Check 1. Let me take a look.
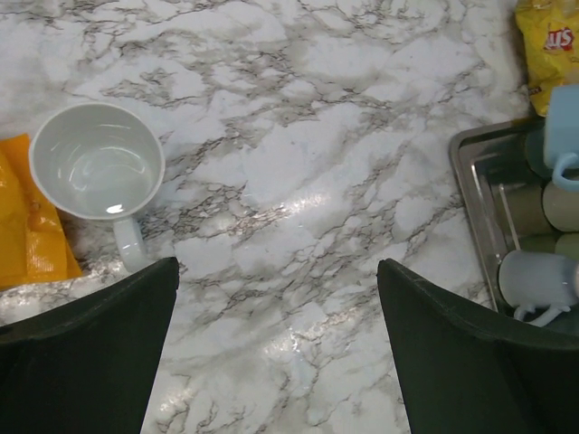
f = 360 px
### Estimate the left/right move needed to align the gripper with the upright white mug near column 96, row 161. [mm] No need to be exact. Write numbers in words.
left one hundred seventy-seven millimetres

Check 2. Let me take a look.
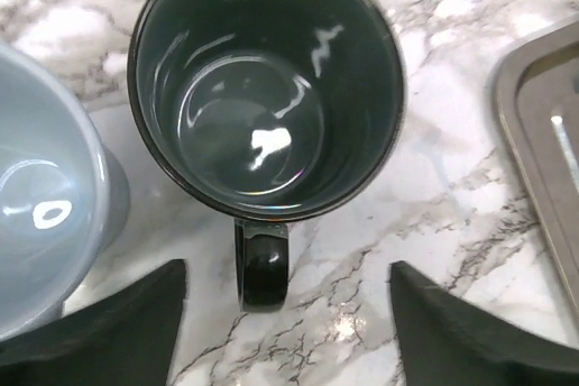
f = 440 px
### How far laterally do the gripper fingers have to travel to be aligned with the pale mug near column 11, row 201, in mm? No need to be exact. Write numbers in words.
left one hundred twenty-four millimetres

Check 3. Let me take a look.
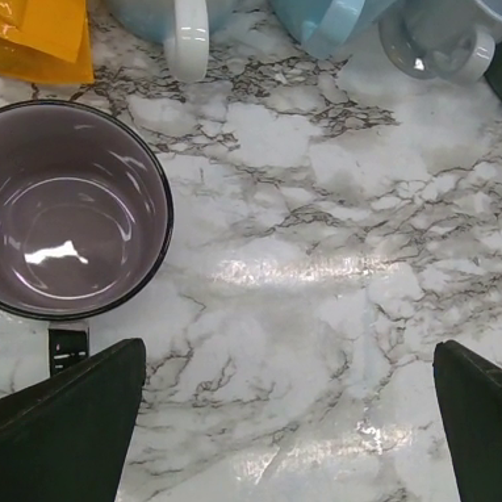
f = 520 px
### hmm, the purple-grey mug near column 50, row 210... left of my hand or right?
left

